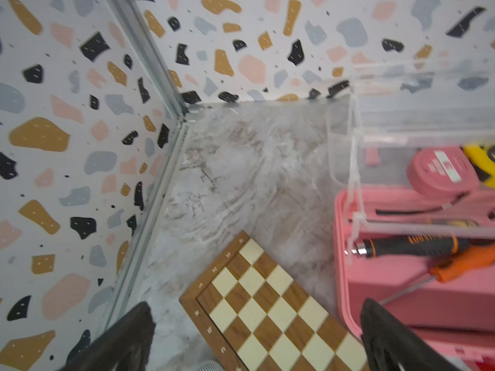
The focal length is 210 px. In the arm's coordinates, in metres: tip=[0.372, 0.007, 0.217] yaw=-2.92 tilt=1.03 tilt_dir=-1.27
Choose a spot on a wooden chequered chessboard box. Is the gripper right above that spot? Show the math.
Wooden chequered chessboard box: at (271, 314)
Going straight down, the gripper lands at: (275, 322)
Error right in the image ≈ -0.004 m
Error up in the image ≈ 0.009 m
Image right, in the arm's axes = (cos(yaw), sin(yaw)) = (cos(-2.92), sin(-2.92)) = (-0.976, -0.220)
Image up, in the arm's axes = (-sin(yaw), cos(yaw)) = (0.220, -0.976)
Move = error right × image right + error up × image up = -0.004 × (-0.976, -0.220) + 0.009 × (0.220, -0.976) = (0.006, -0.008) m
New position = tip + move = (0.372, 0.007) + (0.006, -0.008) = (0.378, -0.001) m
Distance to move = √(0.006² + (-0.008)²) = 0.010 m
Lined up (within 0.02 m)? 0.010 < 0.02, so yes
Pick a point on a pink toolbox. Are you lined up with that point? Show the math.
Pink toolbox: at (445, 298)
Going straight down, the gripper lands at: (275, 322)
Error right in the image ≈ 0.208 m
Error up in the image ≈ 0.024 m
Image right, in the arm's axes = (cos(yaw), sin(yaw)) = (cos(-2.92), sin(-2.92)) = (-0.976, -0.220)
Image up, in the arm's axes = (-sin(yaw), cos(yaw)) = (0.220, -0.976)
Move = error right × image right + error up × image up = 0.208 × (-0.976, -0.220) + 0.024 × (0.220, -0.976) = (-0.198, -0.069) m
New position = tip + move = (0.372, 0.007) + (-0.198, -0.069) = (0.174, -0.062) m
Distance to move = √((-0.198)² + (-0.069)²) = 0.210 m
Lined up (within 0.02 m)? 0.210 ≥ 0.02, so no
